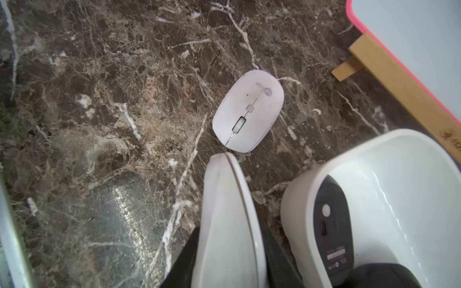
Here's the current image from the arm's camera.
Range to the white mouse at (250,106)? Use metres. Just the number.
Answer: 0.171
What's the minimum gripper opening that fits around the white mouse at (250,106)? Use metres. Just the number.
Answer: 0.059
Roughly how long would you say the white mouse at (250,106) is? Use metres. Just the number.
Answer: 0.092
